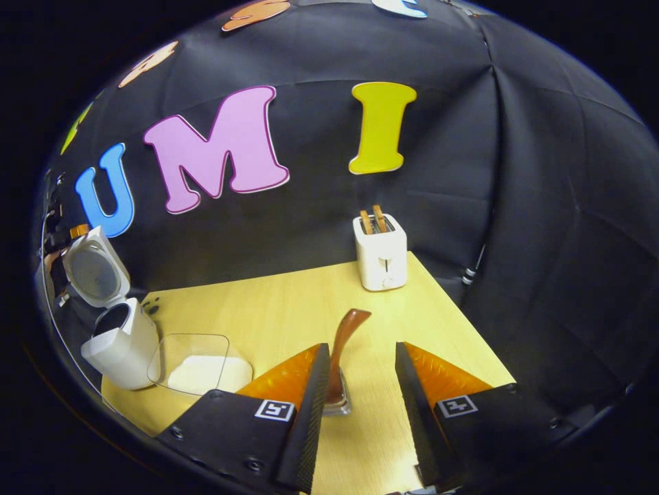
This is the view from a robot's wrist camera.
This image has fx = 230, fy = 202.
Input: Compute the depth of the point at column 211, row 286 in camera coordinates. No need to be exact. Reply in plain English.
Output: From the lens, the point at column 211, row 286 is about 727 mm away.
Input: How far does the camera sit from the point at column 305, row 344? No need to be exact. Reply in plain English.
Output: The point at column 305, row 344 lies at roughly 433 mm from the camera.
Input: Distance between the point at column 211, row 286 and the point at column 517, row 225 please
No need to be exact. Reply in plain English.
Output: Between the point at column 211, row 286 and the point at column 517, row 225, the distance is 1004 mm.
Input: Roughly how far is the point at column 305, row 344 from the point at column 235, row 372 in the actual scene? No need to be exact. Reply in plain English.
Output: The straight-line distance between the point at column 305, row 344 and the point at column 235, row 372 is 174 mm.
